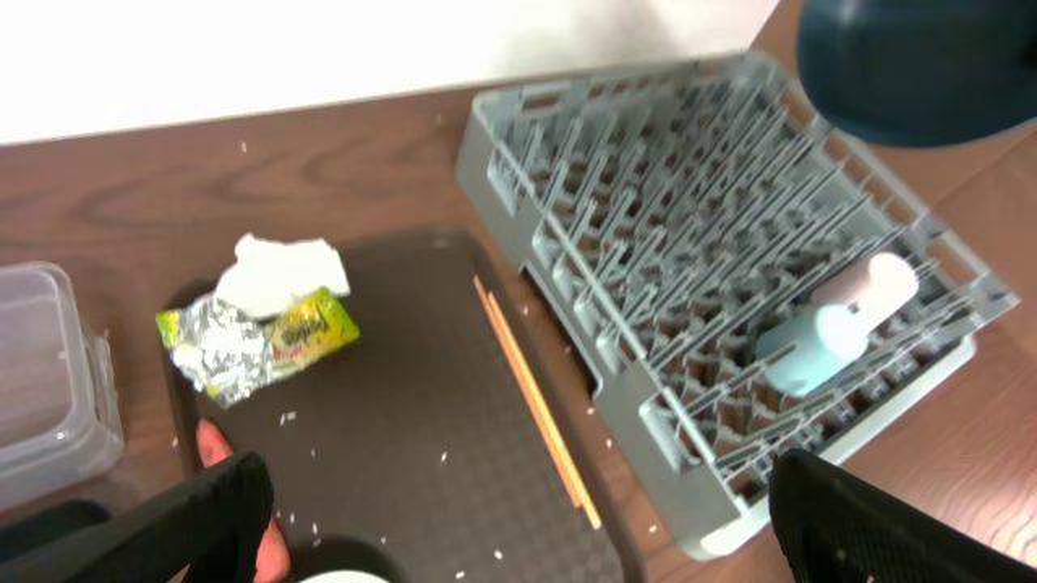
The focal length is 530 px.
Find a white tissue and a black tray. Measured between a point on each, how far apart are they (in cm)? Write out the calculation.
White tissue: at (279, 272), depth: about 46.7 cm
Black tray: at (409, 397), depth: about 46.5 cm
Offset across the image: about 16.0 cm
Depth offset = 46.7 - 46.5 = 0.2 cm
Straight-line distance = sqrt(offset across the image^2 + depth offset^2) = sqrt(16.0^2 + 0.2^2) = 16.0 cm
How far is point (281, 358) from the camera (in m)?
0.441
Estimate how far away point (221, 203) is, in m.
0.522
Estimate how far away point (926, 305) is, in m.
0.647
